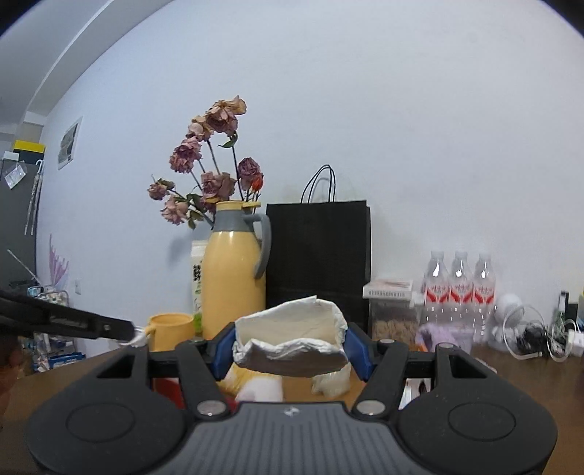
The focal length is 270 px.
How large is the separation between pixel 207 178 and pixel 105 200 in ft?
3.003

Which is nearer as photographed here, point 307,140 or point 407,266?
point 407,266

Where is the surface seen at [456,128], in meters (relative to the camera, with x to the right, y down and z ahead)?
(0.429, -0.353, 0.550)

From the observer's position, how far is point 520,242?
507 millimetres

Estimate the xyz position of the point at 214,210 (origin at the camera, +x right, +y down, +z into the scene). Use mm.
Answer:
(-185, -126, 619)

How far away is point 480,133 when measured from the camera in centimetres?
52.4

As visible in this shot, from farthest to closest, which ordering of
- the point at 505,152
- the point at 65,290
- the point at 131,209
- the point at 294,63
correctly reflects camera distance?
the point at 65,290
the point at 131,209
the point at 294,63
the point at 505,152

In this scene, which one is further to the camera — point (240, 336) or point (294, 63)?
point (294, 63)

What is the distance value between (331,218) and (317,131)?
28.8 cm

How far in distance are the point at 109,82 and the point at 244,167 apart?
152.7cm

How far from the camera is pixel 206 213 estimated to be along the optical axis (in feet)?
2.346

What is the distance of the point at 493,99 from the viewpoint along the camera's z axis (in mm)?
491

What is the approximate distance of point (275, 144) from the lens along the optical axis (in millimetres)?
744

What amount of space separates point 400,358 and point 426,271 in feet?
1.991

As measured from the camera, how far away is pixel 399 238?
0.635 m

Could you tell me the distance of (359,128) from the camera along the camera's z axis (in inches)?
25.62

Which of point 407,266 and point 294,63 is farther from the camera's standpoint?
point 294,63

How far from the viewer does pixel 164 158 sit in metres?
0.927

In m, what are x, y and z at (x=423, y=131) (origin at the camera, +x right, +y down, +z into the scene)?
(0.342, -0.343, 0.586)

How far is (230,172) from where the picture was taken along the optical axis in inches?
31.41

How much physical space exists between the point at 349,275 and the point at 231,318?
260 mm

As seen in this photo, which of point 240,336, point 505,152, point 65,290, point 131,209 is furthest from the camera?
point 65,290

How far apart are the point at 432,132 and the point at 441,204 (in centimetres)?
19.5
